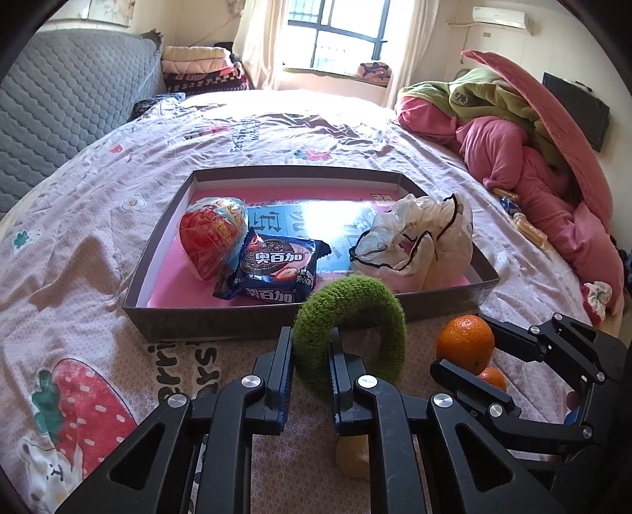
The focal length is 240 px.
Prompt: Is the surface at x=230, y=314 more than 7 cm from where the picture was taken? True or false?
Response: True.

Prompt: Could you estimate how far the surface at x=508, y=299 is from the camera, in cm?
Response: Looks like 21.3 cm.

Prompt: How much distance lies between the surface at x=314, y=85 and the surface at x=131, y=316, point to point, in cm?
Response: ~289.2 cm

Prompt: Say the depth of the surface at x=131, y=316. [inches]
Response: Looks like 4.9 in.

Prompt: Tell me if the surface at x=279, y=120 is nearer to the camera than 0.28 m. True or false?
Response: False.

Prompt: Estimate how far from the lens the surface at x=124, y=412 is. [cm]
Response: 9.4 cm.

